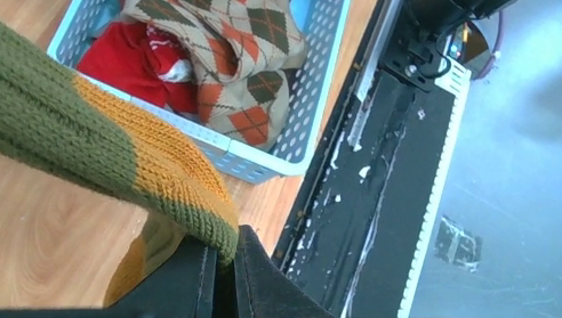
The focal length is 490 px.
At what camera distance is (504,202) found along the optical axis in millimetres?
584

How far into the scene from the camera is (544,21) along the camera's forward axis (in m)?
0.726

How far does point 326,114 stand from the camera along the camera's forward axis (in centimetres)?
52.4

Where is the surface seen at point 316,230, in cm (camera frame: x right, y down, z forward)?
(3.2, 6.8, 47.3)

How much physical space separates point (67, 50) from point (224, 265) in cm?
30.9

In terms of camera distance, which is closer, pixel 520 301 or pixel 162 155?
pixel 162 155

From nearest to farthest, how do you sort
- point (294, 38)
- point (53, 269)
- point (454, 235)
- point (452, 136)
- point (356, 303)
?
point (53, 269)
point (294, 38)
point (356, 303)
point (454, 235)
point (452, 136)

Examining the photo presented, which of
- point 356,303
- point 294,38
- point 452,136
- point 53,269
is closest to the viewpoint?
point 53,269

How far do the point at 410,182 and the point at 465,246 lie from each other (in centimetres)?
8.9

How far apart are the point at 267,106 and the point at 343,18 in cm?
10.4

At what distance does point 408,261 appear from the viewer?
502 mm

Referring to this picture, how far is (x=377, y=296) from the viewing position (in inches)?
18.66

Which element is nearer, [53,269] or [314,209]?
[53,269]

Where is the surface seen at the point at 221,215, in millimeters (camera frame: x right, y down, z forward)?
(-14, 13, 113)

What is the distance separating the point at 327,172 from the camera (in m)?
0.498

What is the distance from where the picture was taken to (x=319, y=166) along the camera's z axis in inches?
19.71

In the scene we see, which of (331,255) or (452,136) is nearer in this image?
(331,255)

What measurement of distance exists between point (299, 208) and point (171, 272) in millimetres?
383

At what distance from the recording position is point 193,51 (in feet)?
1.220

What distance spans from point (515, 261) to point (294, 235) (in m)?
0.265

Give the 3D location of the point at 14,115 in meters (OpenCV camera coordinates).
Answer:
(-0.046, -0.008, 0.081)

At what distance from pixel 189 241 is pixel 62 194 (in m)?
0.305

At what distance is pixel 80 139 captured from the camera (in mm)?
88
